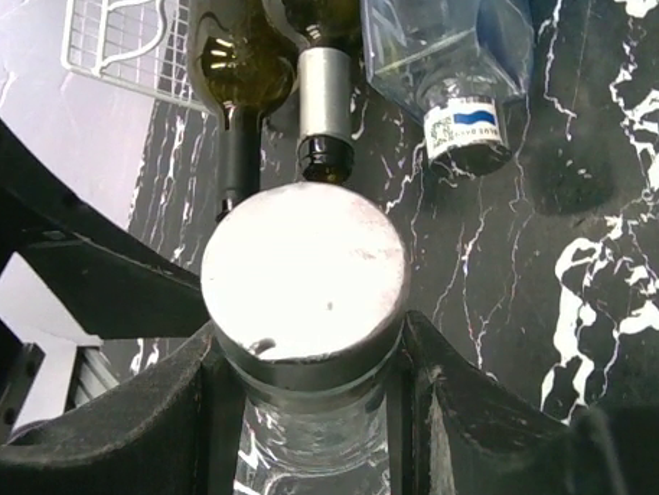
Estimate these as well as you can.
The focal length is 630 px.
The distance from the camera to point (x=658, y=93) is 0.235 m.
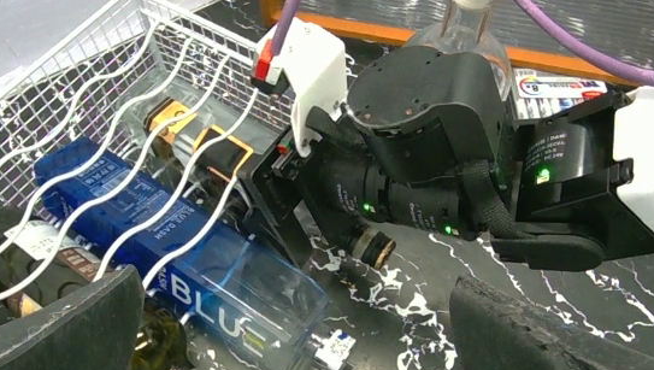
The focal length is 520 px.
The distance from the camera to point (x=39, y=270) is 0.375 m.
